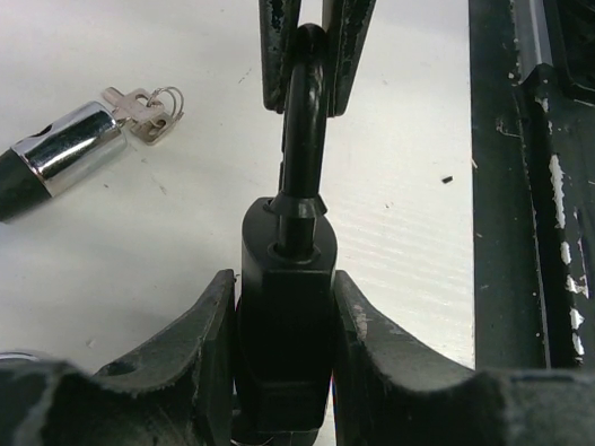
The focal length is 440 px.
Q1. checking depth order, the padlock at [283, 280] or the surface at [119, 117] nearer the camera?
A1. padlock at [283, 280]

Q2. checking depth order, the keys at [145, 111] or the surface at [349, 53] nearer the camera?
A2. surface at [349, 53]

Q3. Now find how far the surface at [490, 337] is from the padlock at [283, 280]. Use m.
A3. 0.146

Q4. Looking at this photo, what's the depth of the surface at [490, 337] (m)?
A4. 0.207

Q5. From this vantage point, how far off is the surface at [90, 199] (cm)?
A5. 19.1

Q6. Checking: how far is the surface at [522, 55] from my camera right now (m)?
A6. 0.310

